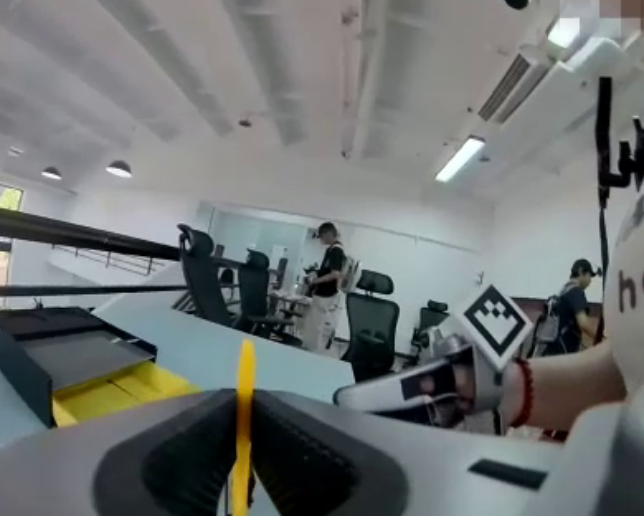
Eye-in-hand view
deeper of the surface at (317, 68) and the knife at pixel (240, 417): The surface at (317, 68).
deeper of the box at pixel (93, 364) and the surface at (445, 154): The surface at (445, 154).
deeper of the surface at (344, 230) and the surface at (137, 57): The surface at (344, 230).
deeper of the surface at (129, 207) and the surface at (208, 47): The surface at (129, 207).
